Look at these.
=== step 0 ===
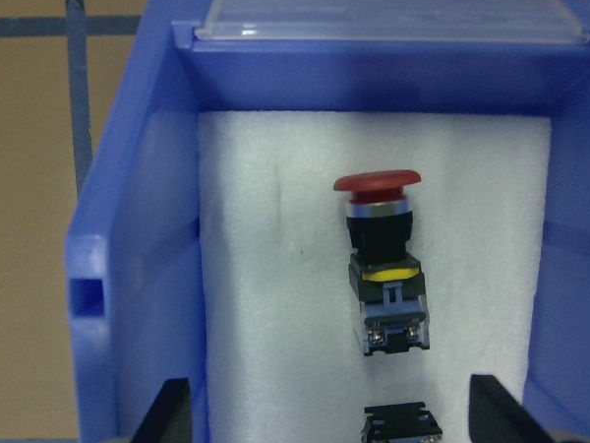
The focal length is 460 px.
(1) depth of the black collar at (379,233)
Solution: 19.7 cm
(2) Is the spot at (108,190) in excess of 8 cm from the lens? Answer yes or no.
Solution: yes
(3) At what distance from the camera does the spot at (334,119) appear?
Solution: 22.4 cm
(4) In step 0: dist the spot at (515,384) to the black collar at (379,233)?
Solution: 12.2 cm
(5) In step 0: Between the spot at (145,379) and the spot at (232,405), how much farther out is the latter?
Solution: 8.1 cm
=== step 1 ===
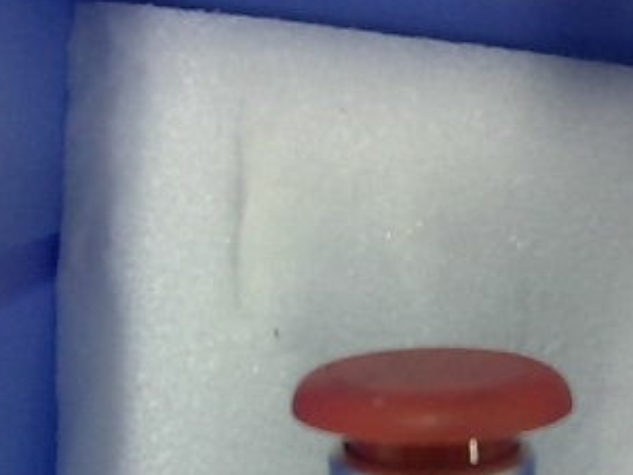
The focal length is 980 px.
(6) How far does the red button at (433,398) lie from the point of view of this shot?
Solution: 13.7 cm
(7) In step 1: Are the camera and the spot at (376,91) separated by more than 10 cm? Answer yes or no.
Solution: yes
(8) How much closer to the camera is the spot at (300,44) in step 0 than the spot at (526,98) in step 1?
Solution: 3.5 cm
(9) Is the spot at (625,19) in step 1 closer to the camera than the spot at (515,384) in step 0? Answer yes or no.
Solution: yes
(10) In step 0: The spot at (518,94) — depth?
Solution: 21.2 cm
